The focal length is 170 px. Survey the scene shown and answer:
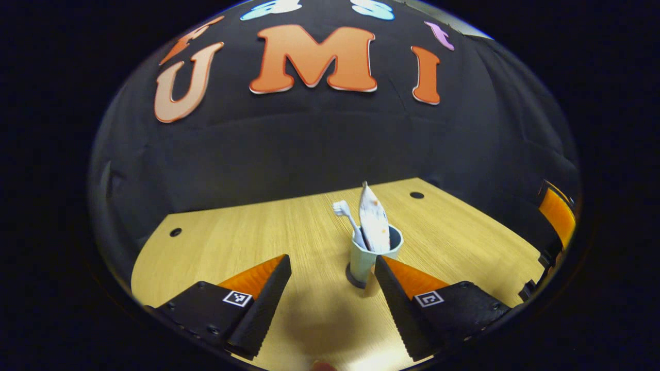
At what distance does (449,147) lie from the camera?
59.1 centimetres

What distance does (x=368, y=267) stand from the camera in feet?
0.695

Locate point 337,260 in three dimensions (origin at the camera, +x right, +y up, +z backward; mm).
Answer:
(19, -172, -317)

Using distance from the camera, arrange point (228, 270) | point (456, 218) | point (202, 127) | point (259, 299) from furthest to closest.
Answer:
point (456, 218), point (202, 127), point (228, 270), point (259, 299)

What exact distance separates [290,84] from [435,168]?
2.280 feet

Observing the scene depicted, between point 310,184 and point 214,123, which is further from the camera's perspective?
point 310,184

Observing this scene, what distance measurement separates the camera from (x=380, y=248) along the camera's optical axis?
8.32 inches

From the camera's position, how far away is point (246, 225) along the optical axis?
1.372 feet

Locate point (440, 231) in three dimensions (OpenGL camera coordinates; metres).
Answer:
(0.310, -0.135, -0.369)

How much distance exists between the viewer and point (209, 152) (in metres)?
0.390

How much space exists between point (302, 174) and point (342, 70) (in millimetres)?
391

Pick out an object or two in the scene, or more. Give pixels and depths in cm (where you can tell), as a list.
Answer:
- dark round coaster (353,280): 25.5 cm
- light wood-grain table (268,232): 40.1 cm
- cup (367,255): 20.0 cm
- toothpaste (374,218): 21.5 cm
- toothbrush (344,210)

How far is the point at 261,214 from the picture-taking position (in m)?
0.476

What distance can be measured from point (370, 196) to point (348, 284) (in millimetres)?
195

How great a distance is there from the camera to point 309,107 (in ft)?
1.321

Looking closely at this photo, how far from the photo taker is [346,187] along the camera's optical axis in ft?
1.909

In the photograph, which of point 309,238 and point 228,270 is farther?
point 309,238

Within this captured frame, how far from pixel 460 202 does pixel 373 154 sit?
411 millimetres
